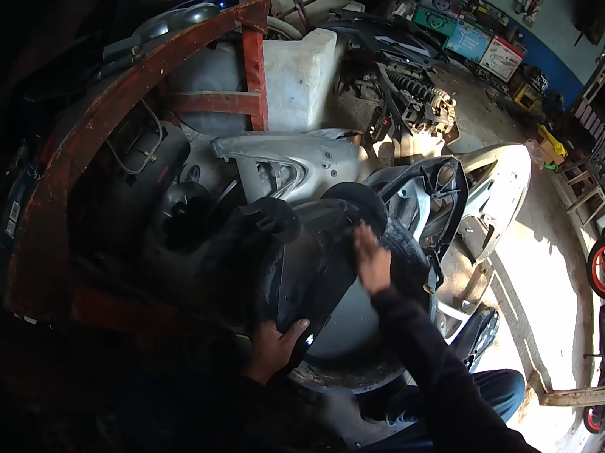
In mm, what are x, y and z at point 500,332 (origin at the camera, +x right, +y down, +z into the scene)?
(847, 464, 652)

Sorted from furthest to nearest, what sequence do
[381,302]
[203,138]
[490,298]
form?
1. [203,138]
2. [490,298]
3. [381,302]

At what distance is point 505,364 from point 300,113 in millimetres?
1382

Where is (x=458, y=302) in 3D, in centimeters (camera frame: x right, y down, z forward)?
(59.1, 29.0, 70.8)

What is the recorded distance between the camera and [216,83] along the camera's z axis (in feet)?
2.438

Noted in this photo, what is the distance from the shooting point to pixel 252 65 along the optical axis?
1.930 feet

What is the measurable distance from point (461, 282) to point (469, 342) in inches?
10.22

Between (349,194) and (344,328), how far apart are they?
36.8 centimetres

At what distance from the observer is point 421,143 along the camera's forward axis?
62.2cm

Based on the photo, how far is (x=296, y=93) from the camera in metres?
0.724

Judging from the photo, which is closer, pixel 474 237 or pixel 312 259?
pixel 312 259

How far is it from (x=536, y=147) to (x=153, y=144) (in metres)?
2.400

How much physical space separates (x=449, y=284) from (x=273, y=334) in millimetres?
770

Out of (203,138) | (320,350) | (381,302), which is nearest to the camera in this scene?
(381,302)

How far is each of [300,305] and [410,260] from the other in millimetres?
368

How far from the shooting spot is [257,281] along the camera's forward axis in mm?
513

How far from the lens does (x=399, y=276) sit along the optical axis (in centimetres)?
62.5

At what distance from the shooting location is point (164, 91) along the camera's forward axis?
0.714 m

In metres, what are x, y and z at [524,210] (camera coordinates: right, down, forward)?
(1.285, -0.108, 0.888)

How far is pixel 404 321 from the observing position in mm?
335

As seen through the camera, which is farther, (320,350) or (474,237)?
(474,237)

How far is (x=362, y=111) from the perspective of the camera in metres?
1.120
